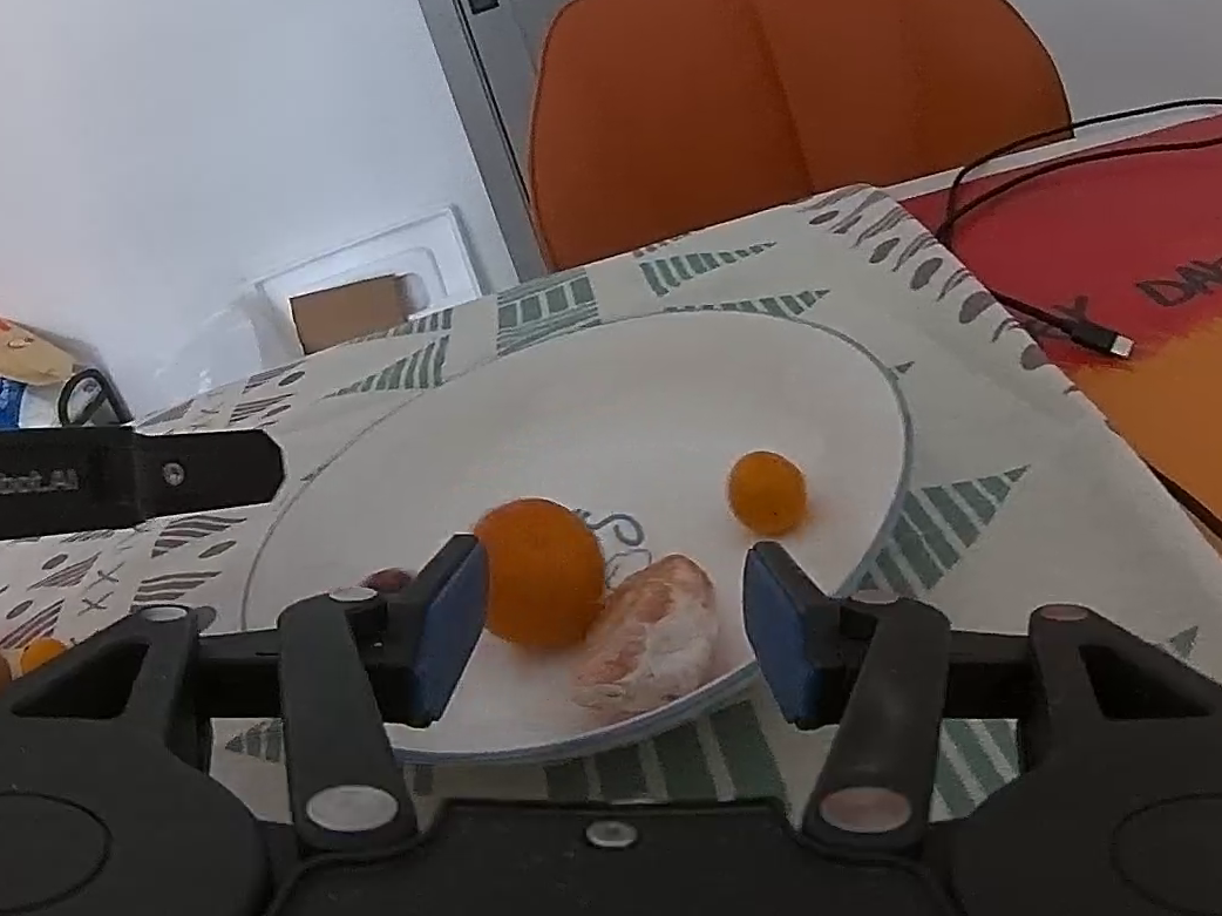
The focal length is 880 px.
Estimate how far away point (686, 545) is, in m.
0.26
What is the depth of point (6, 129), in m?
1.57
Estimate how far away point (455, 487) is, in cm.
31.6
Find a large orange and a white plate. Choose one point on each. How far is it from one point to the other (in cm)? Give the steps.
Large orange: pixel (543, 555), depth ≈ 23.2 cm
White plate: pixel (629, 422), depth ≈ 32.0 cm
Offset in the image plane ≈ 3.8 cm
Depth offset = 32.0 − 23.2 = 8.8 cm
Distance = √(offset in the image plane² + depth offset²) = √(3.8² + 8.8²) = 9.6 cm
